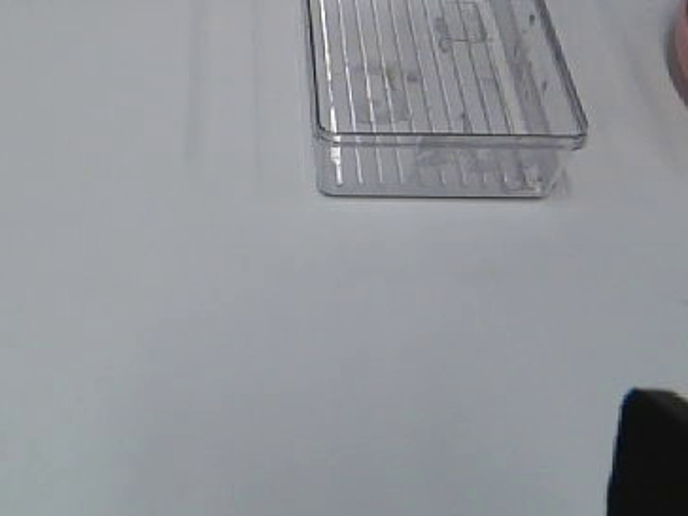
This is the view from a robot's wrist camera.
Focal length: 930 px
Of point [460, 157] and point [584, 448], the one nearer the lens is point [584, 448].
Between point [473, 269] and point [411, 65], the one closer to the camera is point [473, 269].
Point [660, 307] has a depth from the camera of 462 millimeters.
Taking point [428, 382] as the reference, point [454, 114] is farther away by 112 millimeters.
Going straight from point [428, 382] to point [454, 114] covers 178 millimeters.
